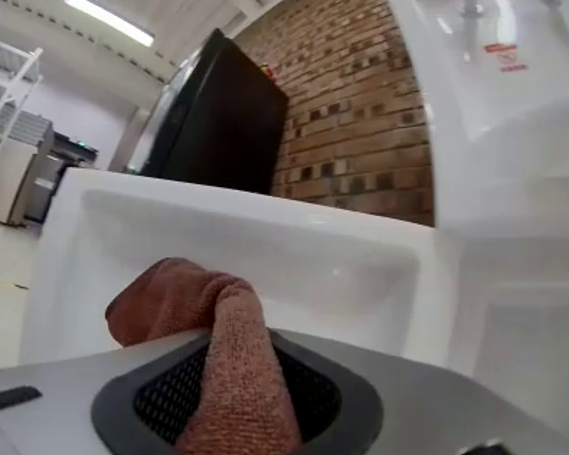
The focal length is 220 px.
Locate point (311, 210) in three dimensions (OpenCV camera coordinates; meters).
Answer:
(0.016, -0.009, 0.126)

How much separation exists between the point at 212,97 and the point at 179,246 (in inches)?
21.38

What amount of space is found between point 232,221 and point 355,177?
51.9cm

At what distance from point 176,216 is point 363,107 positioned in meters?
0.69

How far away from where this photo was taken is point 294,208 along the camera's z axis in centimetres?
12.5

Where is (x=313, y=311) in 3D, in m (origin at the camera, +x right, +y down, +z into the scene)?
(0.021, 0.058, 0.148)

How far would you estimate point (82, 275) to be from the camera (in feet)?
0.41

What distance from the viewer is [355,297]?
0.485ft

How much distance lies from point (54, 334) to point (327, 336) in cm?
21.0

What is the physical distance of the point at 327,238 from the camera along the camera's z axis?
0.415 feet

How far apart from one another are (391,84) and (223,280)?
756 mm

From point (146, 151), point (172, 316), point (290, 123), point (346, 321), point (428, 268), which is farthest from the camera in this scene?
point (290, 123)

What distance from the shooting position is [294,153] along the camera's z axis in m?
0.73

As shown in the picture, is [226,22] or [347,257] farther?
[226,22]

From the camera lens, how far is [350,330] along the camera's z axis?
14.5 centimetres

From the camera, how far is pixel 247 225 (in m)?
0.12

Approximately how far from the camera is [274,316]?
0.15 meters

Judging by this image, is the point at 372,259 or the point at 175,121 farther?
the point at 175,121

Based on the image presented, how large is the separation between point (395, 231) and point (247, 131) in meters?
0.61

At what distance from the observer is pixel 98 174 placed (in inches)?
4.74

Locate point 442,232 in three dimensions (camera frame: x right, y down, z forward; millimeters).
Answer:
(100, 4, 127)

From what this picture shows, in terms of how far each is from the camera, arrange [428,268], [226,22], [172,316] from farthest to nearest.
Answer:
[226,22] → [428,268] → [172,316]

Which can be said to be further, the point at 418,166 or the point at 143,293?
the point at 418,166
